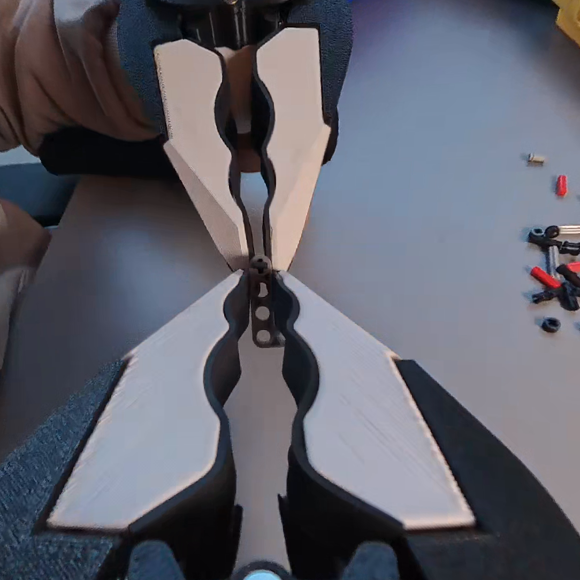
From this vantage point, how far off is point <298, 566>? It's roughly 165 millimetres from the lens.
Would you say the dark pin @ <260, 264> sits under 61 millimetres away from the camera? No.
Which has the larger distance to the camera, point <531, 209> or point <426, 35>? Point <426, 35> is the farther one.
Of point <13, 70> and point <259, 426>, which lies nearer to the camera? Point <259, 426> is the nearer one.
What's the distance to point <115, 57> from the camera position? It's about 286 millimetres away.
